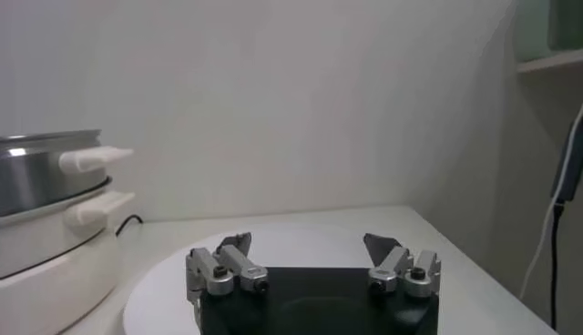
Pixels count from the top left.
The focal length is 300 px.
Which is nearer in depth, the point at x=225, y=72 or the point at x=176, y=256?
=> The point at x=176, y=256.
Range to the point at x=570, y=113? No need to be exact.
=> Approximately 62 centimeters.
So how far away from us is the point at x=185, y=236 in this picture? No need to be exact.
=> Approximately 58 centimeters.
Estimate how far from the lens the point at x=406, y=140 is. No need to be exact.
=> Approximately 63 centimeters.
